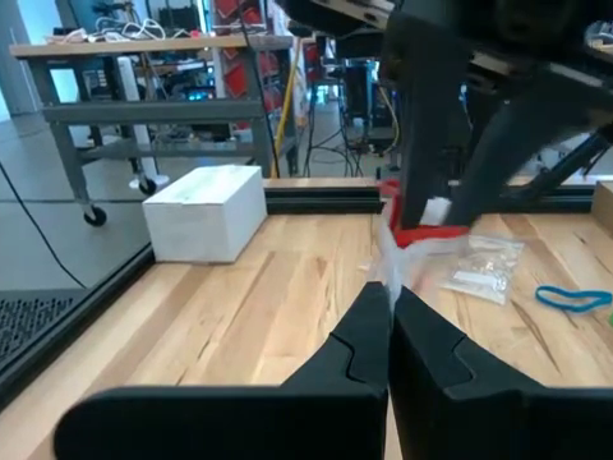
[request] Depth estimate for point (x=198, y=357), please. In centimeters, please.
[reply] 37.2 cm
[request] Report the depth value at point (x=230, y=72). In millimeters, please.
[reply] 3524 mm
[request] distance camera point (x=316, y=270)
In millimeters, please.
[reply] 492 mm
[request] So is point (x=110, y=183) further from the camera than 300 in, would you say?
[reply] no
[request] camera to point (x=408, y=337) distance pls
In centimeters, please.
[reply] 7.4 cm
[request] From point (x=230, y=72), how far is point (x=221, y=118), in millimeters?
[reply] 1481 mm
